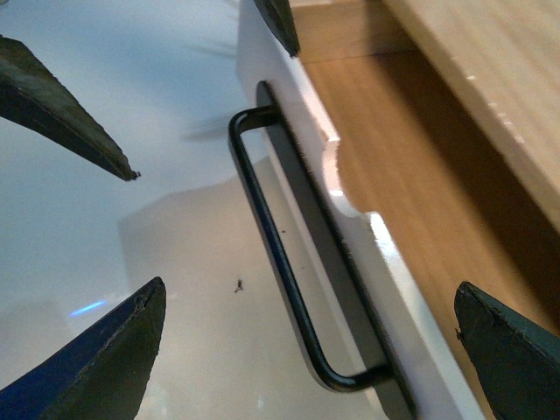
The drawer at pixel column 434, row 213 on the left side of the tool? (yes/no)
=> no
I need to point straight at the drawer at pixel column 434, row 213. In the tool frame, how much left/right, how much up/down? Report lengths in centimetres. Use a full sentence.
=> Go 10.1 cm to the right and 5.3 cm down.
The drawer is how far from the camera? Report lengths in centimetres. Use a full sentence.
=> The drawer is at a depth of 24.5 cm.
